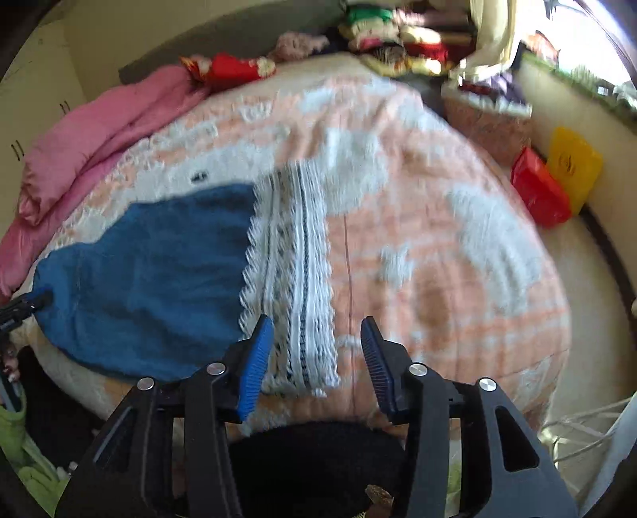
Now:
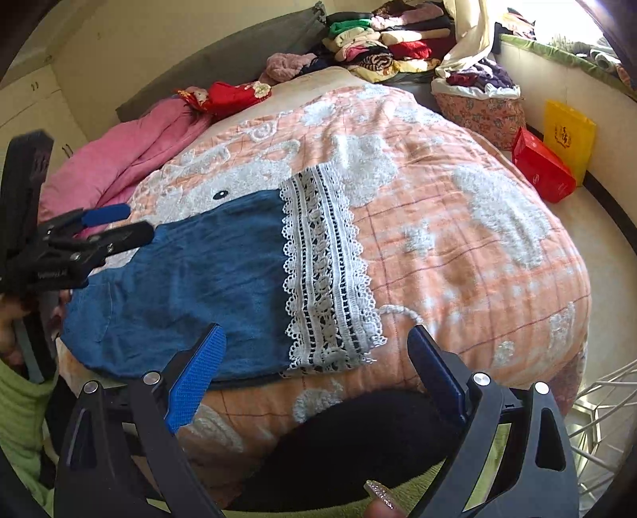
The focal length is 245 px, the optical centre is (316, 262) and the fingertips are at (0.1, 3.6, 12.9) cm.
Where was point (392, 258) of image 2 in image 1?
[361, 285]
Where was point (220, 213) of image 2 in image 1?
[191, 201]
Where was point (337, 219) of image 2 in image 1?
[309, 230]
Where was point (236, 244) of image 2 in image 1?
[201, 239]
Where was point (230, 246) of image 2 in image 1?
[195, 241]
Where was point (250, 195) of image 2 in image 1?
[224, 184]
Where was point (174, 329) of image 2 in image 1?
[131, 321]
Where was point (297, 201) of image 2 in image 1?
[270, 202]
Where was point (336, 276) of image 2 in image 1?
[297, 299]
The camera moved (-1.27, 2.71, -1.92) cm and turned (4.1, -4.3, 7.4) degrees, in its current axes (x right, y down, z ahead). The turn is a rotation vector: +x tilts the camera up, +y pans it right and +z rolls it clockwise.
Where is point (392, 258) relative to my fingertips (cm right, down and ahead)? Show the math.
Match in image 1: (361, 285)
Lens distortion: small
Corrected for the turn = (361, 285) rotated by (-4.1, 4.3, -7.4) degrees = (385, 296)
Parallax in y = 296 - 258 = 38 px
Pixels from centre = 296 - 262 = 34 px
Depth = (focal length * move down - pixels from centre * move ahead) / parallax = (245 * 2.71 - 34 * (-1.92)) / 38 = (663.95 - (-65.28)) / 38 = 729.23 / 38 = 19.2 cm
Right of the camera ~ 6.2 cm
Down from the camera ~ -0.3 cm
From the fingertips = (right, down, depth) - fingertips = (6.2, -0.3, 19.2) - (0.1, 3.6, 12.9) = (6.1, -3.9, 6.3) cm
Would the fingertips close on that exact spot? no
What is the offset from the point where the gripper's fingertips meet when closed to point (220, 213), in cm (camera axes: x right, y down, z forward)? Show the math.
Match in image 1: (191, 201)
Lens distortion: too large to triangulate
Depth by eye ~ 29.3 cm
Right of the camera ~ -12.3 cm
Down from the camera ~ -6.2 cm
From the fingertips = (right, down, depth) - fingertips = (-12.3, -6.2, 29.3) - (0.1, 3.6, 12.9) = (-12.4, -9.8, 16.4) cm
Would the fingertips close on that exact spot? no
